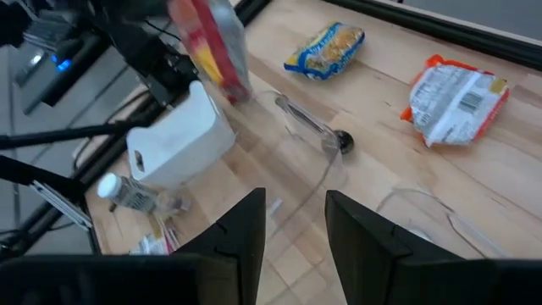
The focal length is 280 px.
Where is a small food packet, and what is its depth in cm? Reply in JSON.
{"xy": [320, 58], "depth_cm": 48.2}
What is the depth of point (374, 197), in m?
0.389
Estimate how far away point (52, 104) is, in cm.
98.8
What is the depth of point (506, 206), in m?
0.321
